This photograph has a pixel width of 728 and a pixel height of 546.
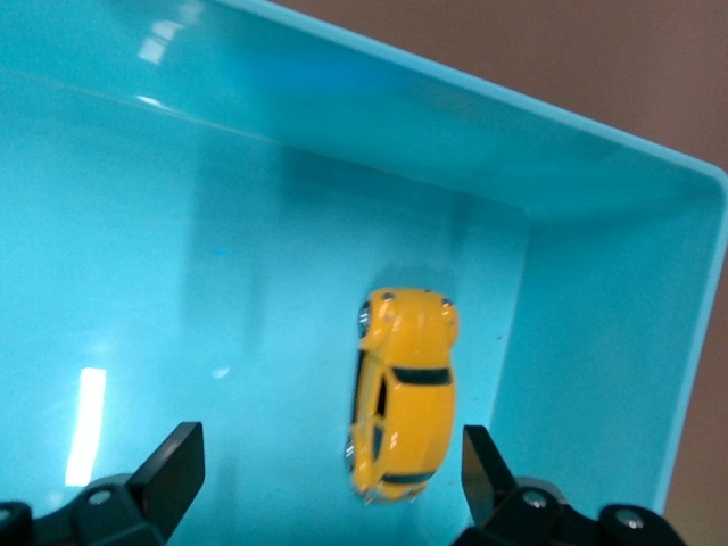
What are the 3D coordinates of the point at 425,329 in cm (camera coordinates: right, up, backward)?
(2.8, -2.5, -20.6)

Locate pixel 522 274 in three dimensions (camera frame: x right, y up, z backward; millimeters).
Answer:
(88, 0, -249)

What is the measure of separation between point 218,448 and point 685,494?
1.049 ft

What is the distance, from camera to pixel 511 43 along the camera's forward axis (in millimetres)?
233

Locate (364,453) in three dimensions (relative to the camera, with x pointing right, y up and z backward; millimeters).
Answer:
(-1, -85, -210)

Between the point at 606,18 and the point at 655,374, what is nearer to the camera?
the point at 655,374

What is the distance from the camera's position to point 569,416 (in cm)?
20.3

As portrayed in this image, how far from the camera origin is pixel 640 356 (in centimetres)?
17.5

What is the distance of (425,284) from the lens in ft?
0.767

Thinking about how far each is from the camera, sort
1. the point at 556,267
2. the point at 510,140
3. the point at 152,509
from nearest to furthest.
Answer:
the point at 152,509, the point at 510,140, the point at 556,267

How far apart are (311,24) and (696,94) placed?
0.923 ft

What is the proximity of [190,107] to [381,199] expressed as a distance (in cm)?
9.6

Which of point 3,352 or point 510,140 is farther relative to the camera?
point 3,352

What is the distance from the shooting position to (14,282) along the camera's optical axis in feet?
0.587

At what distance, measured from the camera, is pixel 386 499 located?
0.215 metres

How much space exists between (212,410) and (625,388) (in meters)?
0.182

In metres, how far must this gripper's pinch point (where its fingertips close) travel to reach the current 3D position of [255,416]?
0.067

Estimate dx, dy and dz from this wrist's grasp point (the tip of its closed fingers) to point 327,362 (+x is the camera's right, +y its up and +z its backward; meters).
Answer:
(-0.009, 0.016, -0.058)

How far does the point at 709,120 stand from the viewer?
280 millimetres

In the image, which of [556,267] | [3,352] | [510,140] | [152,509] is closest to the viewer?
[152,509]

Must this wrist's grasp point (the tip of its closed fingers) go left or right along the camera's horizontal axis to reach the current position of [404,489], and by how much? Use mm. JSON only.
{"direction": "right", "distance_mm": 29}

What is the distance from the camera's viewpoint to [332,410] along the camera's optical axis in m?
0.225

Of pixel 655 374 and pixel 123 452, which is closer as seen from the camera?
pixel 655 374

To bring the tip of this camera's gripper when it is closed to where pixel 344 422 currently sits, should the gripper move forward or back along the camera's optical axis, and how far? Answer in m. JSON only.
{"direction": "forward", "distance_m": 0.064}

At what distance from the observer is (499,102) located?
131mm

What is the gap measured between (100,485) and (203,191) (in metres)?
0.133

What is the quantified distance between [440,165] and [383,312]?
72 millimetres
